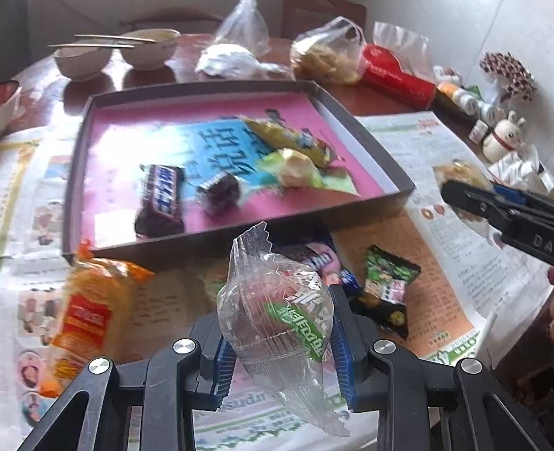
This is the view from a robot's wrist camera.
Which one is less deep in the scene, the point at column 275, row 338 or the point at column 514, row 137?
The point at column 275, row 338
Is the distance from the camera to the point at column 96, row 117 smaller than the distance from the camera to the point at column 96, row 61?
Yep
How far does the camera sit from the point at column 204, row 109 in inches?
12.9 inches
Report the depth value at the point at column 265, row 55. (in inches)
21.8 inches
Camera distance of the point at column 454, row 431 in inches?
2.0 inches
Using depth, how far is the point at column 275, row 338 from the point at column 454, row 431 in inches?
2.4 inches
